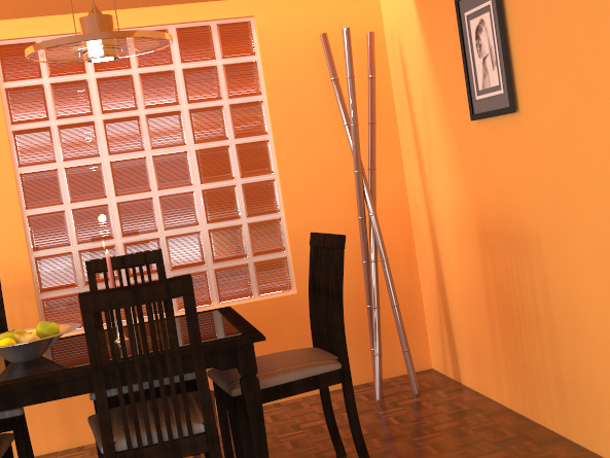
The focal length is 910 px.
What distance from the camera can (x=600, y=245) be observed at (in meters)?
2.60

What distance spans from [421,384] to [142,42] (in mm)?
2016

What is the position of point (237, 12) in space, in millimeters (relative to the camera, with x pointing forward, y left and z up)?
(4028, 295, 946)

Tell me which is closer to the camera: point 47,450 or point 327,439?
point 327,439

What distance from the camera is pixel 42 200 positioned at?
12.8ft

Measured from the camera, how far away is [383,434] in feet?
11.1

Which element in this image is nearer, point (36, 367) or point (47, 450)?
point (36, 367)

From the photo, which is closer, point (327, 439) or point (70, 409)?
point (327, 439)

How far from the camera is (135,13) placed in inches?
155

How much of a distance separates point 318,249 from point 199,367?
868 mm

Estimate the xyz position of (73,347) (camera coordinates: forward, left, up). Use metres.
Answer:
(2.93, 0.72, -0.37)

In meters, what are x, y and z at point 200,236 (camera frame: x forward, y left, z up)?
(4.04, 0.45, -0.03)

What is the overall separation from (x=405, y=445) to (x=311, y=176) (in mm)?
1381

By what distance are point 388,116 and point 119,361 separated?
2059 millimetres

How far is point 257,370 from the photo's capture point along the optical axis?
2669 mm

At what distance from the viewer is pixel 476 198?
343 centimetres

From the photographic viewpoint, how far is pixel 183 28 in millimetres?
3995

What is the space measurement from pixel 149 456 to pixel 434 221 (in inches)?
75.0

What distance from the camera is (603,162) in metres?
2.51

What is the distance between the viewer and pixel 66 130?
3910mm

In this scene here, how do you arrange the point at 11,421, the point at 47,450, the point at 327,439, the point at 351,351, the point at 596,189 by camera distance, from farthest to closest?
the point at 351,351
the point at 47,450
the point at 327,439
the point at 11,421
the point at 596,189

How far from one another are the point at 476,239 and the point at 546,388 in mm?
669

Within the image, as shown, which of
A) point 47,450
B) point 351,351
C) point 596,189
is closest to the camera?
point 596,189
